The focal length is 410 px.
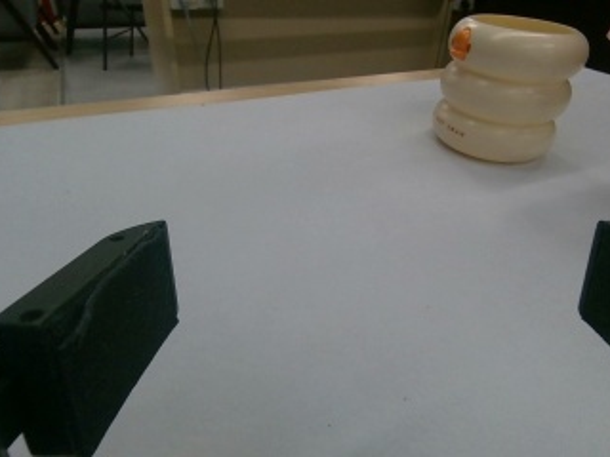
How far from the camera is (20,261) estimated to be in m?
0.21

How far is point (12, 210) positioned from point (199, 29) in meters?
1.37

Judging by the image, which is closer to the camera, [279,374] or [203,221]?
[279,374]

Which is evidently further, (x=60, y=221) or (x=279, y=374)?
(x=60, y=221)

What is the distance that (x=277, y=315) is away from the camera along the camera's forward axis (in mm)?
188

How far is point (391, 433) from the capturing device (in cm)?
14.4

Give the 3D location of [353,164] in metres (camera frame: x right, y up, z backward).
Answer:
(0.038, 0.049, -0.315)

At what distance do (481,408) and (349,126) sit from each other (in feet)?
0.92

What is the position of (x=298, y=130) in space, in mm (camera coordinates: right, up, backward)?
(-5, 86, -364)

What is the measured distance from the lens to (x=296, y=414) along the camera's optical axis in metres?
0.15

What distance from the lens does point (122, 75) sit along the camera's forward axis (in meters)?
2.77

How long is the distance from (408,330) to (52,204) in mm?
216

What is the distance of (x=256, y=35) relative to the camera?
59.48 inches

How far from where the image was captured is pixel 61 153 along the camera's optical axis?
0.31 m

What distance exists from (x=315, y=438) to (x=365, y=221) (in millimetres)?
137

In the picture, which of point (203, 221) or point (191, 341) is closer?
point (191, 341)

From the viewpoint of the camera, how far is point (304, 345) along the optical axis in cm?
17.4
